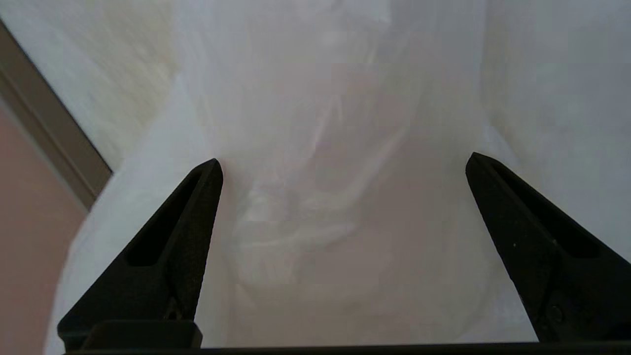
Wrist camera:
depth reading for the spot at pixel 47,198: 0.315m
further back: the spot at pixel 175,20 or the spot at pixel 83,162: The spot at pixel 83,162
the spot at pixel 120,109 observed depth: 0.315m
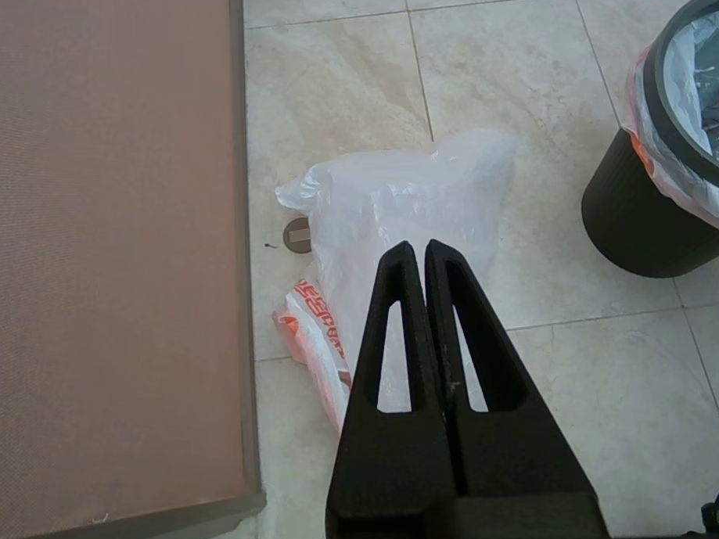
depth reading for the bin at 664,228: 0.592m
further back: the spot at pixel 168,462 or the spot at pixel 515,279: The spot at pixel 515,279
the spot at pixel 351,138 observed depth: 0.844m
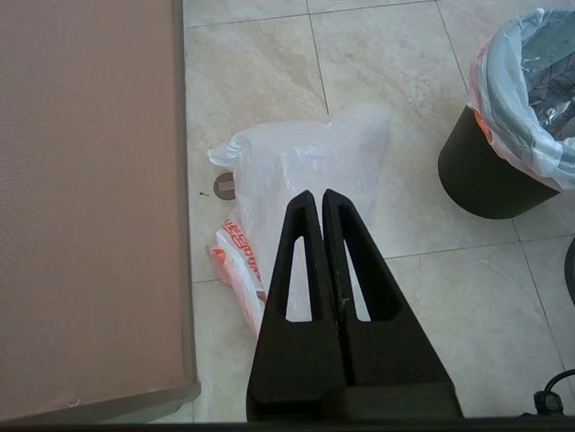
depth reading for the new bag at 296,156: 0.596m
further back: the spot at pixel 66,407 or the spot at pixel 238,123: The spot at pixel 238,123
the spot at pixel 374,123 observed depth: 0.711m
